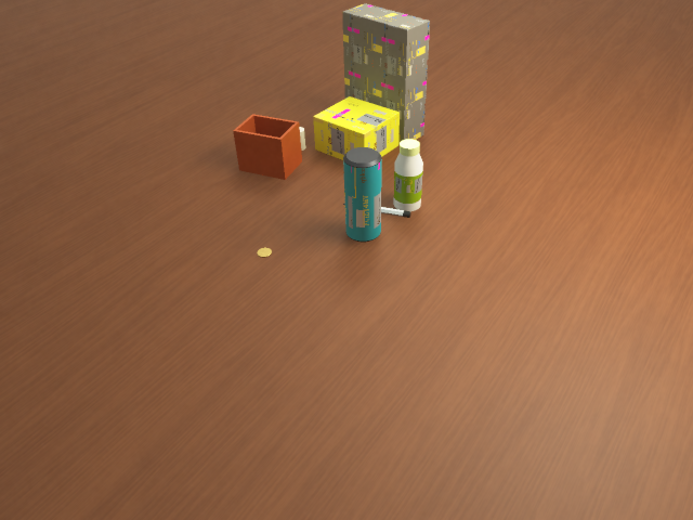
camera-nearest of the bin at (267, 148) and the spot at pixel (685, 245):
The spot at pixel (685, 245)
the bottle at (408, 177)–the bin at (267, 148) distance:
25.4 centimetres
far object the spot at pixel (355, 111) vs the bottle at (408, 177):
The spot at pixel (355, 111)
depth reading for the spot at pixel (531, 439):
64.4 centimetres
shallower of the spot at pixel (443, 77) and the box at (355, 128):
The box at (355, 128)
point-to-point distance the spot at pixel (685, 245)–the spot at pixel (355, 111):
57.7 centimetres
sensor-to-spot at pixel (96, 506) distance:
59.9 centimetres
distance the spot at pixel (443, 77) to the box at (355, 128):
42.3 centimetres
